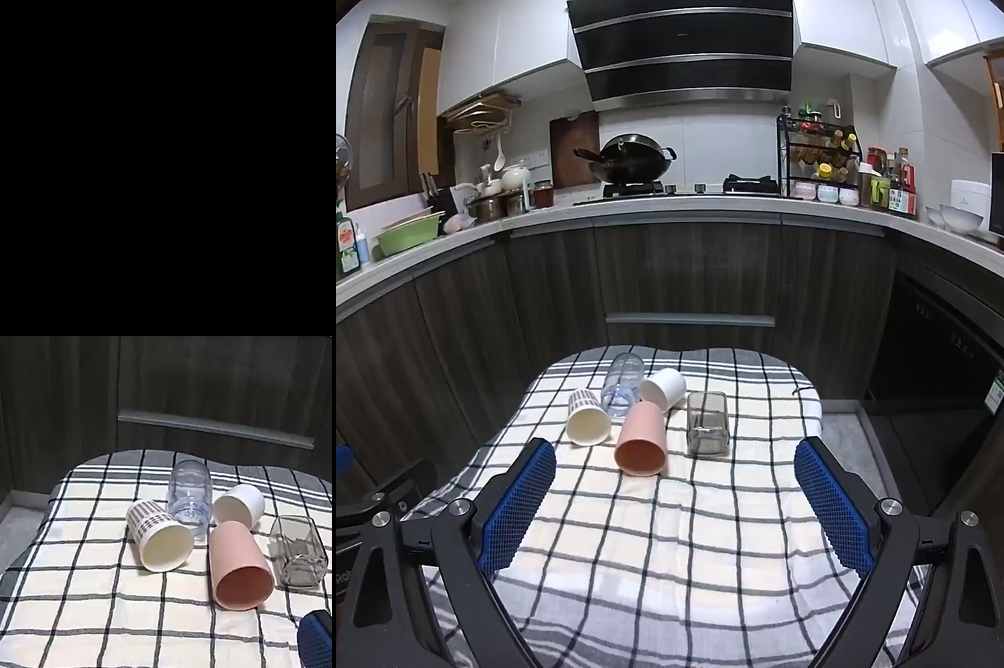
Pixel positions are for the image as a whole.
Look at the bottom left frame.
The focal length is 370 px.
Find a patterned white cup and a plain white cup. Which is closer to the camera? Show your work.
Patterned white cup: at (159, 537), depth ≈ 46.6 cm
Plain white cup: at (240, 504), depth ≈ 52.4 cm
Compare the depths: 46.6 < 52.4
Closer to the camera: patterned white cup
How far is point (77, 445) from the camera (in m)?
1.163
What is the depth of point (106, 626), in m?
0.409
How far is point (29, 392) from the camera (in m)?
1.072
